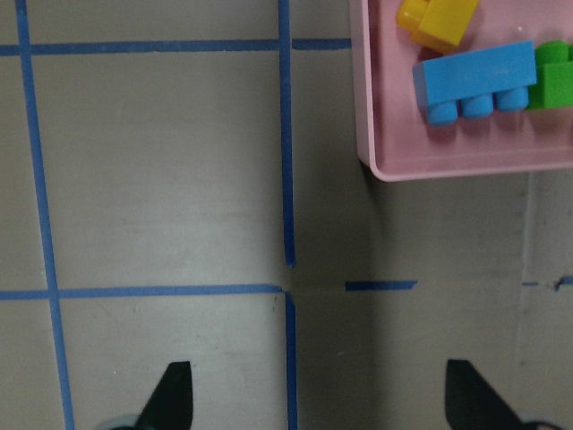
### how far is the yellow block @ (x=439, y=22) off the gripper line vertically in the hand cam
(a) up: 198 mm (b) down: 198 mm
(a)

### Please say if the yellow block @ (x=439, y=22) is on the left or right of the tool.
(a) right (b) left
(a)

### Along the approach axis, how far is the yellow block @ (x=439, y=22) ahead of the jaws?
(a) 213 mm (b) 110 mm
(a)

